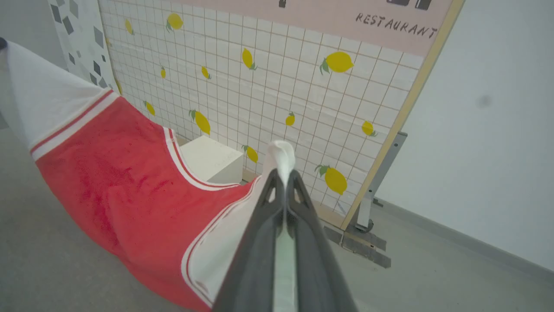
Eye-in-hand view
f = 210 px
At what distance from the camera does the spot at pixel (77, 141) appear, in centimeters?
24 centimeters
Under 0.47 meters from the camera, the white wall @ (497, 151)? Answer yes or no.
No
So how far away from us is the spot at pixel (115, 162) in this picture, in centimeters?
26 centimeters
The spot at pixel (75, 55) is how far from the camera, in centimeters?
113 centimeters
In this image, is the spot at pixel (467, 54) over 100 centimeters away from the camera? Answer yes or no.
No
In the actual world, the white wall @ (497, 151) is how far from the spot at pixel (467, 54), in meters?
0.31 meters
